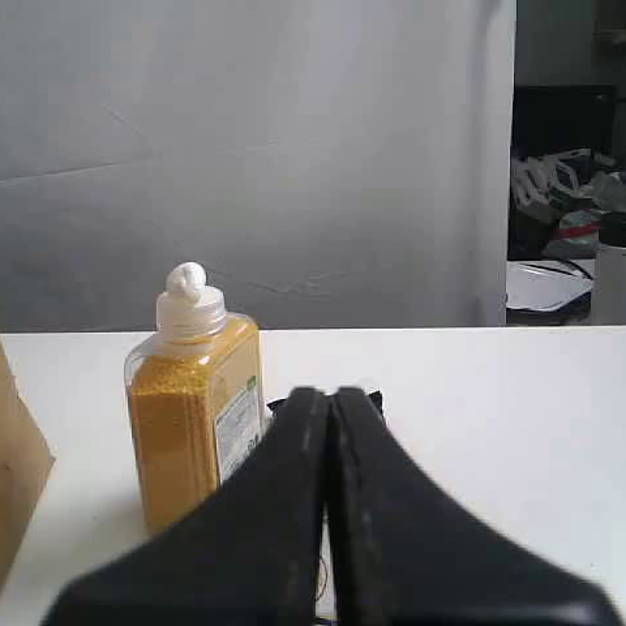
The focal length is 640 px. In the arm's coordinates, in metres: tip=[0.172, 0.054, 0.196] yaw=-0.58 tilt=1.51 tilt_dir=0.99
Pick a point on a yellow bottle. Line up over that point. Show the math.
Yellow bottle: pixel (194, 403)
Where the gripper would land: below the image
Error right in the image ≈ -0.073 m
Error up in the image ≈ 0.213 m
Image right, in the arm's axes = (cos(yaw), sin(yaw)) = (cos(-0.58), sin(-0.58)) = (0.836, -0.548)
Image up, in the arm's axes = (-sin(yaw), cos(yaw)) = (0.548, 0.836)
Move = error right · image right + error up · image up = -0.073 · (0.836, -0.548) + 0.213 · (0.548, 0.836) = (0.056, 0.218) m
New position = tip + move = (0.172, 0.054) + (0.056, 0.218) = (0.228, 0.272) m
Length of the move = √(0.056² + 0.218²) = 0.225 m
Lined up before moving (within 0.02 m)? 0.225 ≥ 0.02, so no
